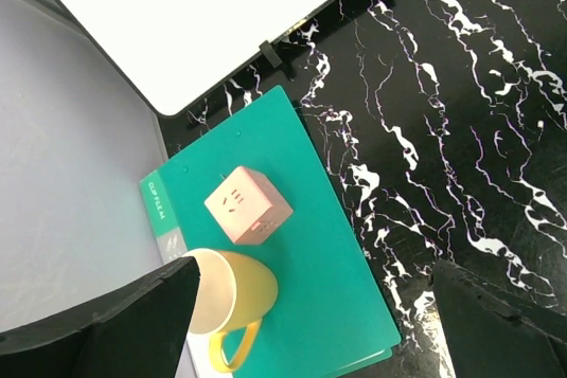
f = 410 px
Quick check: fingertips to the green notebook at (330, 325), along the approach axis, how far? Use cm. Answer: 10.8 centimeters
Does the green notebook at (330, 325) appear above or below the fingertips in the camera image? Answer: below
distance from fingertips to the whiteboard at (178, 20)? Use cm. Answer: 44.0 centimeters
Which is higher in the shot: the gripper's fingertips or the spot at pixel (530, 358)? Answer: the gripper's fingertips
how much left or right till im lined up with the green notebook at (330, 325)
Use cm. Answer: right by 1.1 centimeters
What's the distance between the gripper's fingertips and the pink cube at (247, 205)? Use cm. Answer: 28.7 centimeters
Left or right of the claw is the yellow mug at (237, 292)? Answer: left
